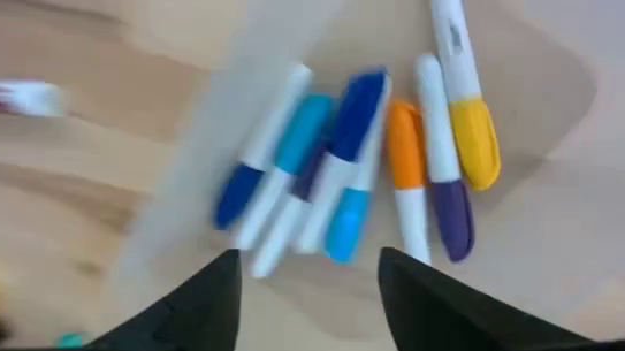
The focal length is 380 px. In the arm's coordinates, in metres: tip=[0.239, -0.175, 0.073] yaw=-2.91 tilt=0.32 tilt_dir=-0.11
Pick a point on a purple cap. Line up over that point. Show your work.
Purple cap: at (451, 205)
Where the gripper would land: (348, 211)
Offset right in the image ≈ 0.042 m
Offset up in the image ≈ 0.005 m
Image right, in the arm's axes = (cos(yaw), sin(yaw)) = (cos(-2.91), sin(-2.91)) = (-0.973, -0.230)
Image up, in the arm's axes = (-sin(yaw), cos(yaw)) = (0.230, -0.973)
Move = offset right · image right + offset up · image up = 0.042 · (-0.973, -0.230) + 0.005 · (0.230, -0.973) = (-0.040, -0.015) m
Goal = tip + move = (0.239, -0.175) + (-0.040, -0.015) = (0.199, -0.190) m
Length of the move = √((-0.040)² + (-0.015)²) = 0.043 m
Lined up before the move (within 0.02 m)? 0.043 ≥ 0.02, so no
